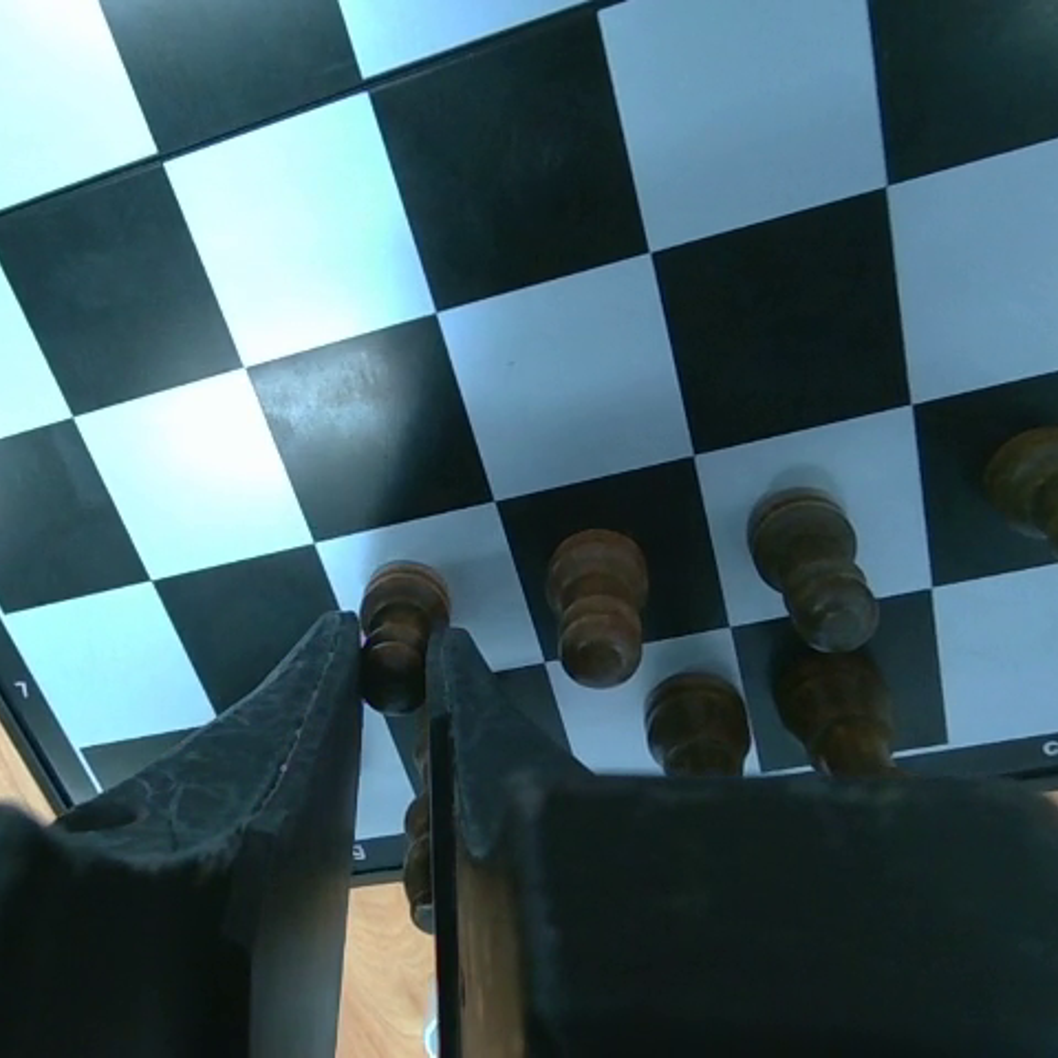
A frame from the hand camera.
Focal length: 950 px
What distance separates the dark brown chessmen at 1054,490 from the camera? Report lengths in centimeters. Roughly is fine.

13 centimeters.

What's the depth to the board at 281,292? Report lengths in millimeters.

141 millimeters.

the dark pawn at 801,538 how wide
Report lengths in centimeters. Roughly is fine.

1 centimeter.

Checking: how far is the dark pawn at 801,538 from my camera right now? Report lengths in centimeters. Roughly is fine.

14 centimeters.

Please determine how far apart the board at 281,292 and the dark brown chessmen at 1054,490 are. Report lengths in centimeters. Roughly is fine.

11 centimeters.

